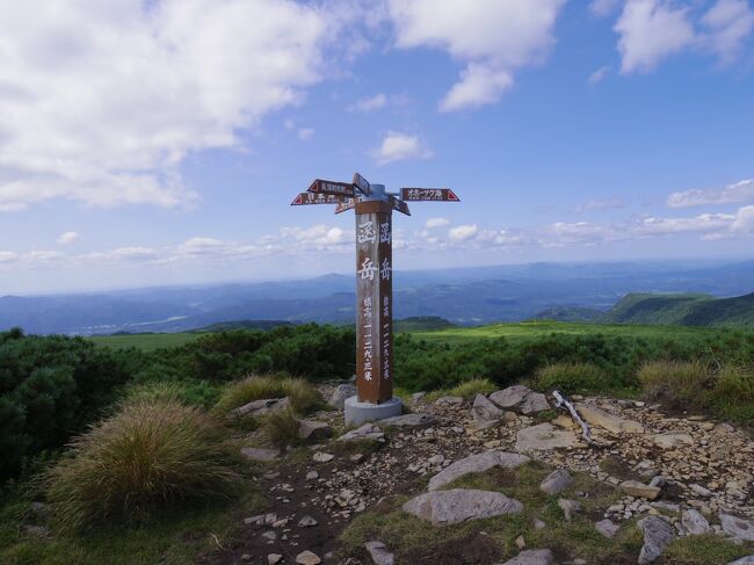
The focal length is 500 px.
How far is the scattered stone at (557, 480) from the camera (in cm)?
467.6
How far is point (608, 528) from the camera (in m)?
3.811
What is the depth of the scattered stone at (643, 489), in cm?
436.9
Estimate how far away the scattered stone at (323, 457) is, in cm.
634.0
